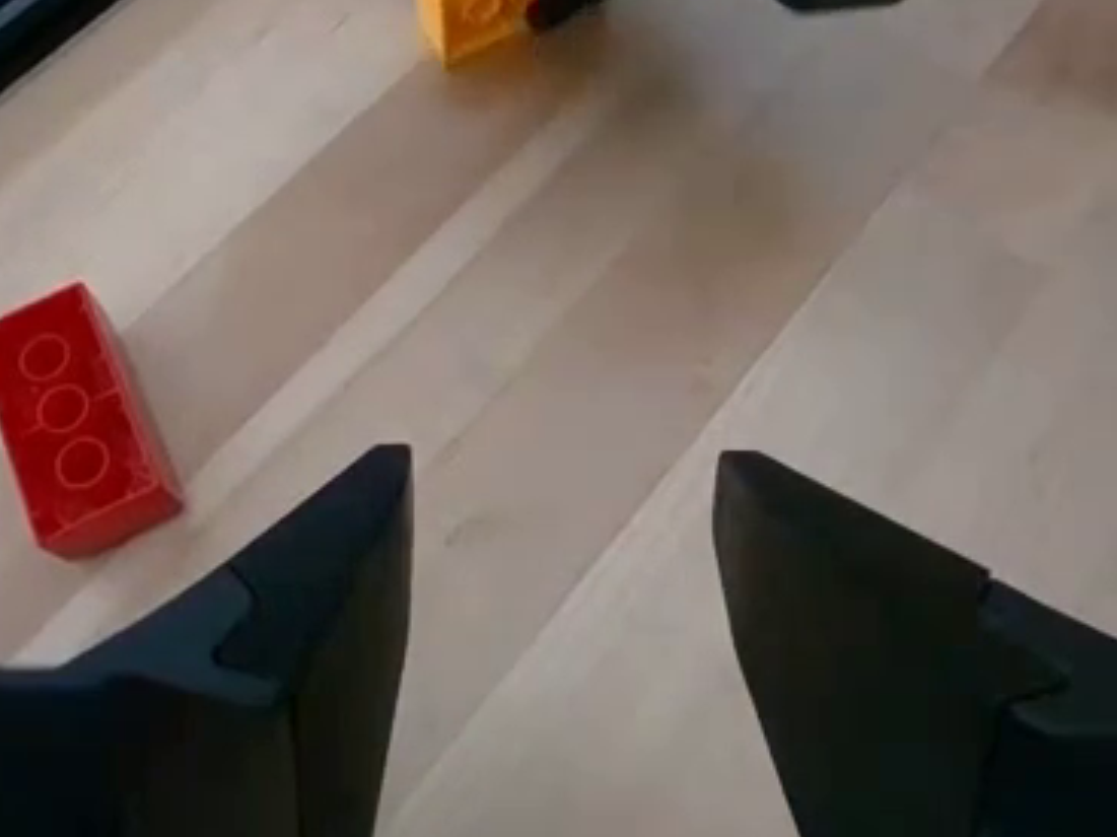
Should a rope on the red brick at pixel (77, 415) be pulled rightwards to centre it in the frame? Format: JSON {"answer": "yes"}
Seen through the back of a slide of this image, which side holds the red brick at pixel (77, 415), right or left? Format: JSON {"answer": "right"}
